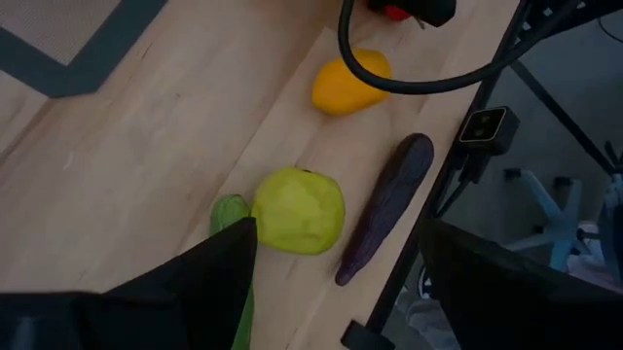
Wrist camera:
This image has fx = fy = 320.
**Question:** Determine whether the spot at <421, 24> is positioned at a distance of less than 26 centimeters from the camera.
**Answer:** No

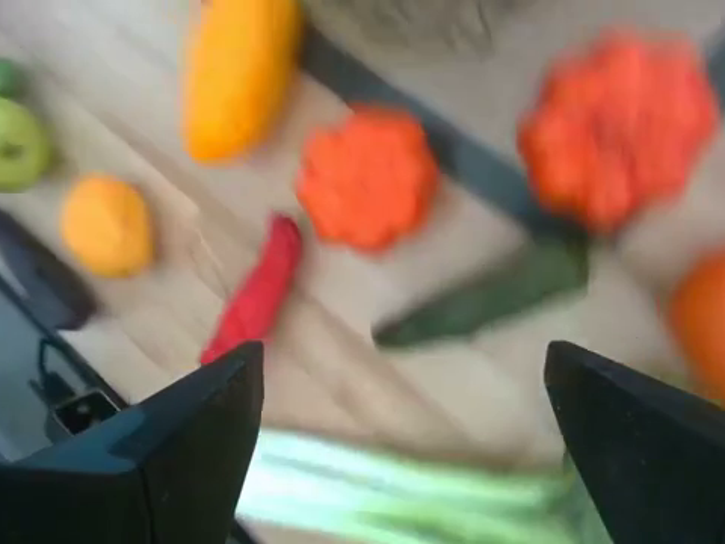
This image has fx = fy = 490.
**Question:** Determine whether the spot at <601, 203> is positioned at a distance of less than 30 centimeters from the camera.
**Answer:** Yes

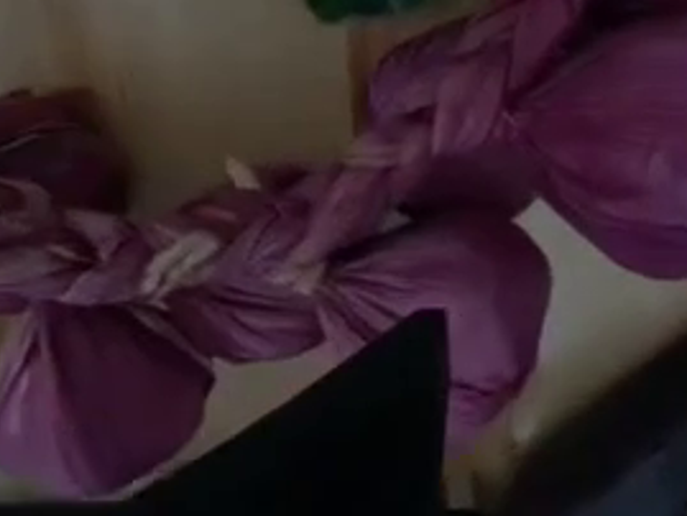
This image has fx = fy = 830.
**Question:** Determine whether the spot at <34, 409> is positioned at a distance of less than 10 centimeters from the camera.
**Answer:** No

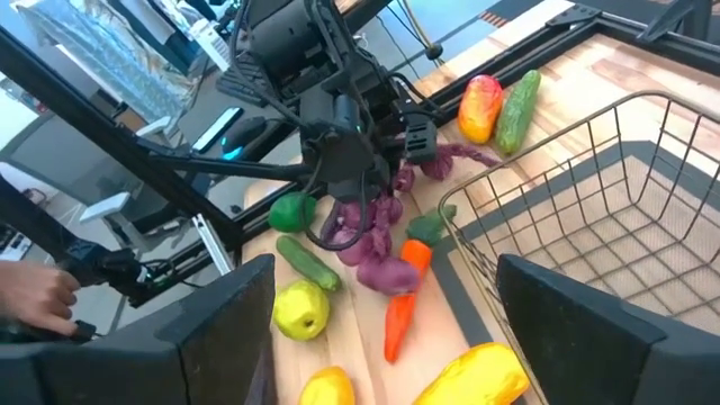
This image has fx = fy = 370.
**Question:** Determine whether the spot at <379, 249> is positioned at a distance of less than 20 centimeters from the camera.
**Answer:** No

